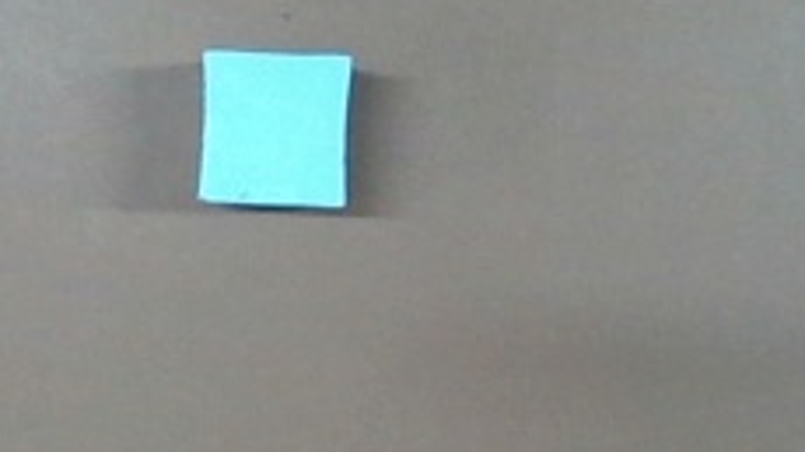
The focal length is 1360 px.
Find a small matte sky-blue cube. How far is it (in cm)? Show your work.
Position in the image: (274, 106)
Opposite edges: (273, 203), (278, 52)
Apparent size = √((278 - 273)² + (203 - 52)²) = 151 px
Physical size ≈ 6.0 cm
Depth = focal length · physical size / apparent size = 1360 · 6.0 / 151 = 54.0 cm
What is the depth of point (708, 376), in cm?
61.4
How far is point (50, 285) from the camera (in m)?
0.611
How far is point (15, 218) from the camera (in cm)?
60.7
